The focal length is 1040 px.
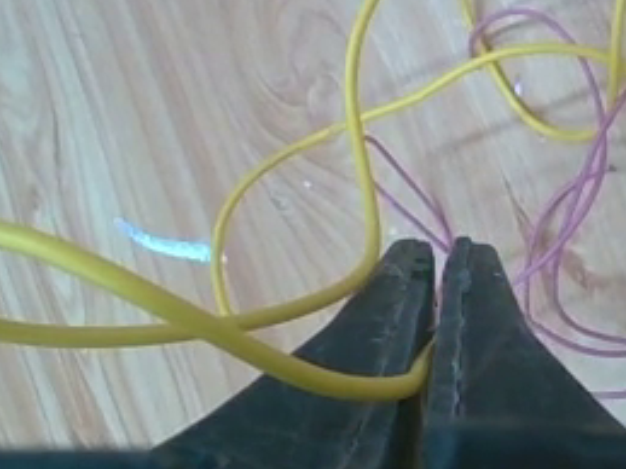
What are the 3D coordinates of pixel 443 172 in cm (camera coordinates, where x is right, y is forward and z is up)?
(2.9, 22.8, 1.4)

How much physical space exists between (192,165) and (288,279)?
3.8cm

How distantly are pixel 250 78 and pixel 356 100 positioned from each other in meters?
0.030

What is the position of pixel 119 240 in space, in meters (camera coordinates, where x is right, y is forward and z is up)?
(-0.048, 0.277, -0.001)

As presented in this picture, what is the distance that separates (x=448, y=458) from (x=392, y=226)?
20.2 cm

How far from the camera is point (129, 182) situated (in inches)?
10.74

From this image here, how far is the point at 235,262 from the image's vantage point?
259mm

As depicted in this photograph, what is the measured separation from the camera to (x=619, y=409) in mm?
214

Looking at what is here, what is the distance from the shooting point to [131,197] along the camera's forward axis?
0.895 feet

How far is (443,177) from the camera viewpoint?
228 millimetres

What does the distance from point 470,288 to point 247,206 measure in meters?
0.141

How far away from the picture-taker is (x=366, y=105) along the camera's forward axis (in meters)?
0.235

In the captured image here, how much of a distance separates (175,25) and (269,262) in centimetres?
6.3

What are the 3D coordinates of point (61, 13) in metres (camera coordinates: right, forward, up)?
(-0.064, 0.276, 0.058)

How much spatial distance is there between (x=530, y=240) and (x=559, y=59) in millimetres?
39

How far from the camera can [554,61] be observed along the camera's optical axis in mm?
211

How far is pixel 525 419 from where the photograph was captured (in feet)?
0.273

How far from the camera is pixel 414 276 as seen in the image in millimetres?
126
